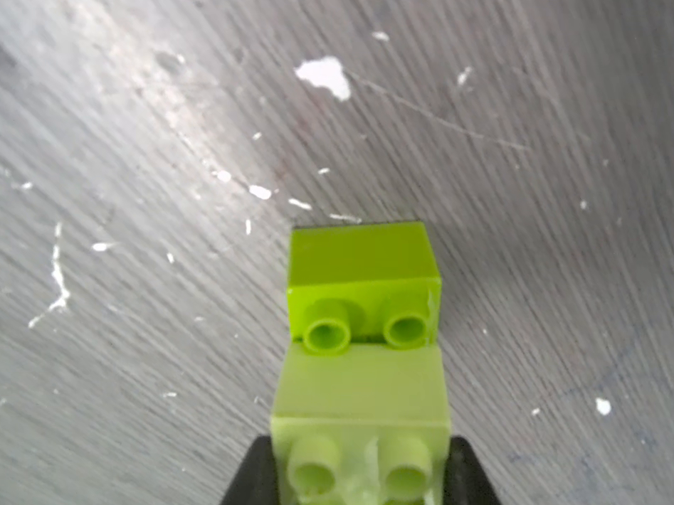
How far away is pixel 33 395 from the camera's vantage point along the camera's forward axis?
0.463 ft

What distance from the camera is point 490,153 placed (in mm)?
99

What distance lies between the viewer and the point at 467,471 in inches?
3.31

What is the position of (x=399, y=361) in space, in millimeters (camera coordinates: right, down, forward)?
(13, 19, 97)

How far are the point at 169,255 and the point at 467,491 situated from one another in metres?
0.08

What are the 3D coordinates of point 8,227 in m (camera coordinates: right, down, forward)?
(-0.069, -0.006, 0.109)

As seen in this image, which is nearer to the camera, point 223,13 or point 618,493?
point 223,13

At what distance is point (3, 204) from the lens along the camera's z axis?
0.10 meters

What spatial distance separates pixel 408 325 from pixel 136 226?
62mm

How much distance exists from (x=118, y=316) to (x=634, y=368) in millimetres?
146

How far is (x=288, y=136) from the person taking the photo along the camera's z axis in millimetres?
96

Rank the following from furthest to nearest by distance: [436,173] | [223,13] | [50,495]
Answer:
[50,495] > [436,173] > [223,13]

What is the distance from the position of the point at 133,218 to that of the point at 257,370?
53 millimetres

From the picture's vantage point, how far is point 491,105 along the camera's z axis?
0.303 feet

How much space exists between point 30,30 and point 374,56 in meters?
0.06

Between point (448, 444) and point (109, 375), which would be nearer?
point (448, 444)

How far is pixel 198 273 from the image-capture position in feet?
0.39

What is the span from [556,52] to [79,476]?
0.17m

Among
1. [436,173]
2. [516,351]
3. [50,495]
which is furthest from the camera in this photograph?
[50,495]

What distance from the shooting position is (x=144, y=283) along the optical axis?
0.12m

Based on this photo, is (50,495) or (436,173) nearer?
(436,173)

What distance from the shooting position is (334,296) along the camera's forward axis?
9.7cm

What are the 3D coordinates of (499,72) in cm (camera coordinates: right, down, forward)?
(3.2, -3.3, 8.8)
